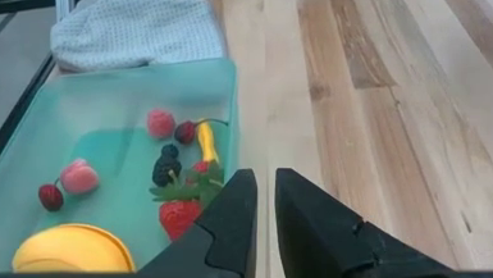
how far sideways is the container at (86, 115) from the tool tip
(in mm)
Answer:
left 152
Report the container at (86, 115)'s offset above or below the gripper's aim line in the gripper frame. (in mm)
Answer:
down 96
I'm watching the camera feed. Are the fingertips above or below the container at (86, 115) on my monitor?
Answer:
below
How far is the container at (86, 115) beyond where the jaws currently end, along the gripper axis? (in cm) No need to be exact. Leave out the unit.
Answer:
30
